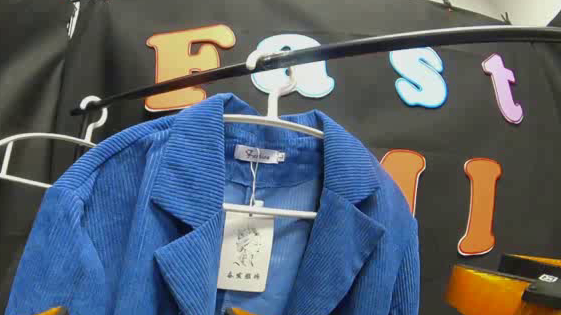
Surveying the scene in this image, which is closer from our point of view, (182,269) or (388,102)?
(182,269)

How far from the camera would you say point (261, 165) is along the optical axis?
31.6cm

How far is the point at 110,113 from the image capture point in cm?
78.8

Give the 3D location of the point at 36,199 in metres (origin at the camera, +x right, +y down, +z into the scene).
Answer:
(-0.668, 0.140, 0.694)

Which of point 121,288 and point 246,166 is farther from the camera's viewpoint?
point 246,166

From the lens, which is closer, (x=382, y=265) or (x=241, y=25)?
(x=382, y=265)

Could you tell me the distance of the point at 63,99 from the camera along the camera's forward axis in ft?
2.665

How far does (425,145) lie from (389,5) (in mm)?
569

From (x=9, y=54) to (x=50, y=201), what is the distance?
71.2 centimetres

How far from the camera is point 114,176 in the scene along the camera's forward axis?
9.27 inches

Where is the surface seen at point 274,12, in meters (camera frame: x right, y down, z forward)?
(0.018, -0.494, 0.897)

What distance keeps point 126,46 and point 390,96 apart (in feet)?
2.593

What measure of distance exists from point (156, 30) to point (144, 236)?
87.1 cm

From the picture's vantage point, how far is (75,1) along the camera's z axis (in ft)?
2.939

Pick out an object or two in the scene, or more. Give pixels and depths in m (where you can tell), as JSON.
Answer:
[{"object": "paper tag", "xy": [244, 251], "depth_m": 0.285}, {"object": "blue corduroy jacket", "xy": [154, 276], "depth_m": 0.214}, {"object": "black rail", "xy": [413, 41]}, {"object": "white hanger", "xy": [274, 122]}]

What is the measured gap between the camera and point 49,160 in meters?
0.764

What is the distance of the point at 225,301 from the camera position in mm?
268

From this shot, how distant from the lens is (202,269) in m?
0.227
